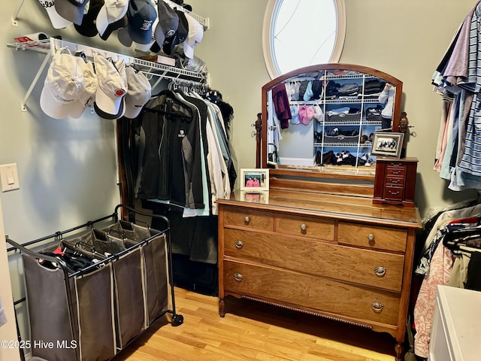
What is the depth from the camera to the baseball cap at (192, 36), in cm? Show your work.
Opposite edges: (192, 16), (189, 59)
True size across the line of sight ≈ 29.1 cm
Apparent size = sqrt((192 - 189)^2 + (59 - 16)^2) = 43 px
Focal length ≈ 330 px
Depth = focal length * true size / apparent size = 330 * 29.1 / 43 = 223.3 cm
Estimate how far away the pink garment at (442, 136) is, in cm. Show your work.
Opposite edges: (448, 101), (439, 172)
True size across the line of sight ≈ 40.7 cm
Apparent size = sqrt((448 - 439)^2 + (172 - 101)^2) = 72 px
Depth = focal length * true size / apparent size = 330 * 40.7 / 72 = 186.5 cm
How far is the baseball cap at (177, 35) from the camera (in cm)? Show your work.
Opposite edges: (183, 11), (169, 55)
True size across the line of sight ≈ 30.0 cm
Apparent size = sqrt((183 - 169)^2 + (55 - 11)^2) = 46 px
Depth = focal length * true size / apparent size = 330 * 30.0 / 46 = 215.2 cm
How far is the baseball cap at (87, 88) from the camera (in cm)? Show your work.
Opposite edges: (82, 57), (75, 118)
True size across the line of sight ≈ 30.2 cm
Apparent size = sqrt((82 - 75)^2 + (118 - 57)^2) = 61 px
Depth = focal length * true size / apparent size = 330 * 30.2 / 61 = 163.4 cm
